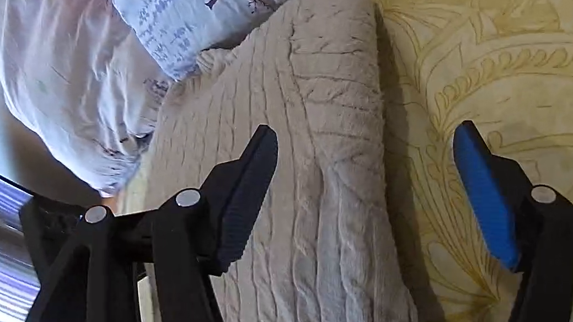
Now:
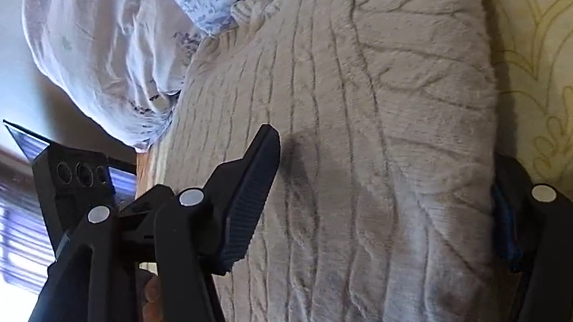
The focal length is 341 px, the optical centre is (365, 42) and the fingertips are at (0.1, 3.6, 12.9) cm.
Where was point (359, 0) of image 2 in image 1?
[294, 47]
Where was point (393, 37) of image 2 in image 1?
[315, 69]
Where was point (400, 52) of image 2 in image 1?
[319, 78]
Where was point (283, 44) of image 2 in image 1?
[242, 81]
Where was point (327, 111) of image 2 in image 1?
[275, 122]
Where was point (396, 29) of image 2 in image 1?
[317, 64]
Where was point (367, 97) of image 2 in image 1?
[300, 109]
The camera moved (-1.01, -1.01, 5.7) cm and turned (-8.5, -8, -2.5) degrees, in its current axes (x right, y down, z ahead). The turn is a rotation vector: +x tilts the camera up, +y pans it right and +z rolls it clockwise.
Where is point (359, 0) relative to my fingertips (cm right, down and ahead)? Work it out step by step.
In image 1: (294, 47)
Lens distortion: too large to triangulate
Depth ≈ 13.3 cm
Right of the camera = (x - centre x) · depth / focal length = (359 - 365) · 13.3 / 341 = -0.2 cm
Down from the camera = (y - centre y) · depth / focal length = (0 - 42) · 13.3 / 341 = -1.6 cm
From the fingertips = (right, down, depth) - fingertips = (-0.2, -1.6, 13.3) - (0.1, 3.6, 12.9) = (-0.3, -5.2, 0.4) cm
Is that point where the fingertips would close? no
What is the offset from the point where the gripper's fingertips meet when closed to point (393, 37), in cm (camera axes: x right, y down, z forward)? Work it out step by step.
In image 1: (315, 69)
Lens distortion: small
With the camera's turn undone = (315, 69) rotated by (8.5, 8, 2.5) degrees = (363, 17)
Disparity in x = 363 - 393 = -30 px
Pixels from centre = 363 - 365 = -2 px
Depth = (focal length · move right - pixels from centre · move ahead) / disparity = (341 · (-1.01) - (-2) · 5.7) / (-30) = (-344.41 - (-11.4)) / (-30) = -333.01 / (-30) = 11.1 cm
Right of the camera = (x - centre x) · depth / focal length = (393 - 365) · 11.1 / 341 = 0.9 cm
Down from the camera = (y - centre y) · depth / focal length = (37 - 42) · 11.1 / 341 = -0.2 cm
From the fingertips = (right, down, depth) - fingertips = (0.9, -0.2, 11.1) - (0.1, 3.6, 12.9) = (0.8, -3.8, -1.8) cm
Is that point where the fingertips would close? no
